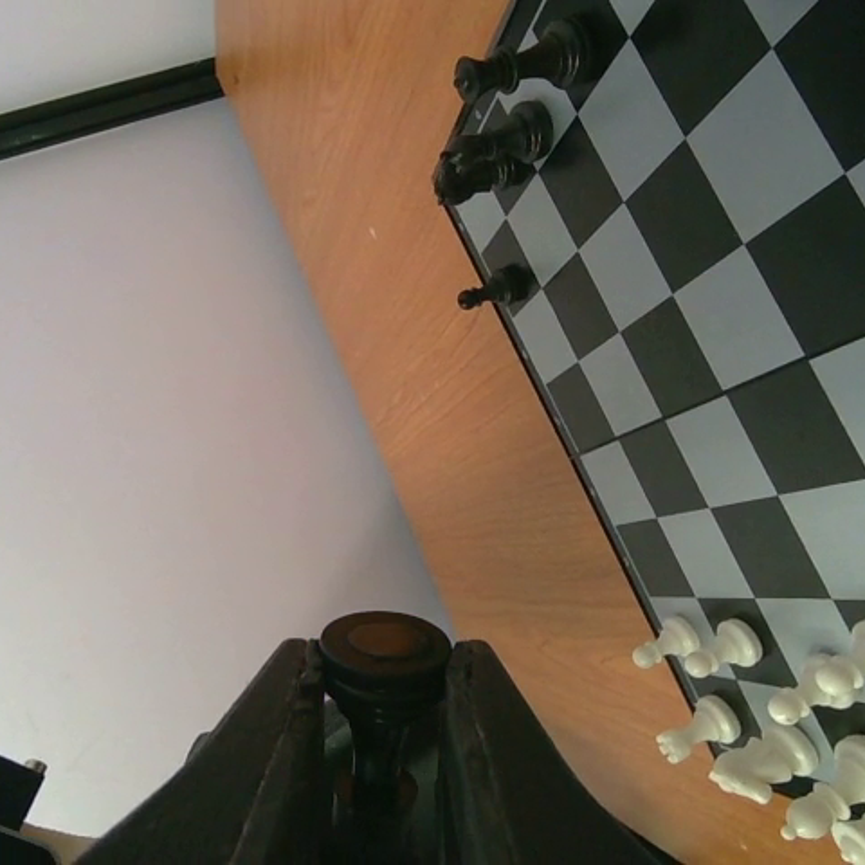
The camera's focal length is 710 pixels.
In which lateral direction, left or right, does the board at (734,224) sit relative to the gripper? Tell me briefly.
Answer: Right for the board.
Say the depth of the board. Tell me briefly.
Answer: About 177 mm from the camera.
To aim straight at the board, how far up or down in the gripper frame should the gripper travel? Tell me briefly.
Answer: 37 mm up relative to the gripper axis.
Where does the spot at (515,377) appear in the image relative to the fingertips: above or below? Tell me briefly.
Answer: In the image, the spot at (515,377) is above the fingertips.
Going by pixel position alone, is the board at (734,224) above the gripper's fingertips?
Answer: Yes.
